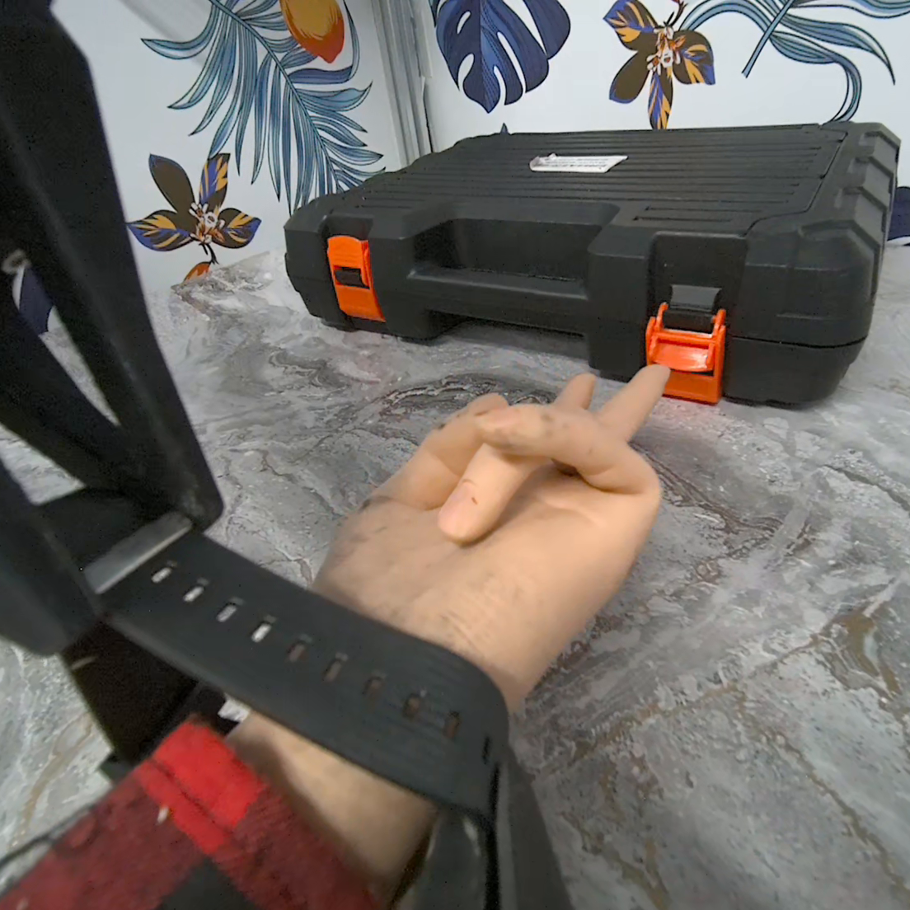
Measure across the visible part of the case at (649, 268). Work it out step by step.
True size ≈ 36.3 cm
Edge pixels: (291, 278), (880, 262)
Apparent size = √((880 - 291)² + (278 - 262)²) = 589 px
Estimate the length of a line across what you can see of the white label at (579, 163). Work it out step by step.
True size ≈ 6.2 cm
Edge pixels: (530, 163), (614, 164)
Apparent size = √((614 - 530)² + (164 - 163)²) = 84 px
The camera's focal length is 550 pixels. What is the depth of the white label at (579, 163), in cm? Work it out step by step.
Distance = focal length × true size / apparent size = 550 × 6.2 / 84 = 40.6 cm
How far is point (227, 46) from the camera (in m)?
0.565
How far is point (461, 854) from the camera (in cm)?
7.3
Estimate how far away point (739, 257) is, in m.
0.256
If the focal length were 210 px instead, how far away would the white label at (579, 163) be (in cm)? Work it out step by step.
Distance = focal length × true size / apparent size = 210 × 6.2 / 84 = 15.5 cm
